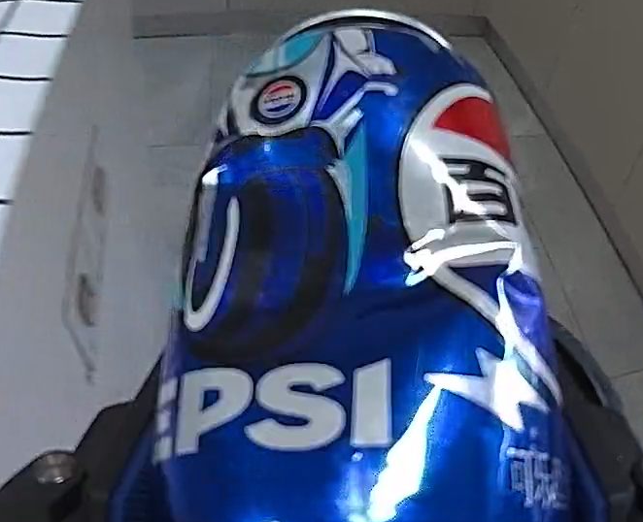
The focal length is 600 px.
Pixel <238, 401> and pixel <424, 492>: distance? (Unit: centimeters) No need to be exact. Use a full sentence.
From pixel <238, 401> to pixel <424, 492> it is 3 cm.

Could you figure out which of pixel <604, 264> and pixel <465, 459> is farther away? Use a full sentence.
Between pixel <604, 264> and pixel <465, 459>, the greater distance from the camera belongs to pixel <604, 264>.

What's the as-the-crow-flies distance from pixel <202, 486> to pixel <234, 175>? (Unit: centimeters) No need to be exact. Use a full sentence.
From pixel <202, 486> to pixel <234, 175> it is 5 cm.

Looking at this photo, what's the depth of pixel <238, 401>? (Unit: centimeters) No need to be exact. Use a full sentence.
The distance from the camera to pixel <238, 401> is 8 cm.

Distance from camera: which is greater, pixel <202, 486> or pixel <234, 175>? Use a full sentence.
For pixel <202, 486> versus pixel <234, 175>, the deeper object is pixel <234, 175>.

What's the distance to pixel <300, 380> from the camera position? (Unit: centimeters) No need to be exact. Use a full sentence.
The picture puts pixel <300, 380> at a depth of 8 cm.

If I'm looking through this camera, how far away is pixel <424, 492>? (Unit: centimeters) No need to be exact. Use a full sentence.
The distance from the camera to pixel <424, 492> is 7 cm.

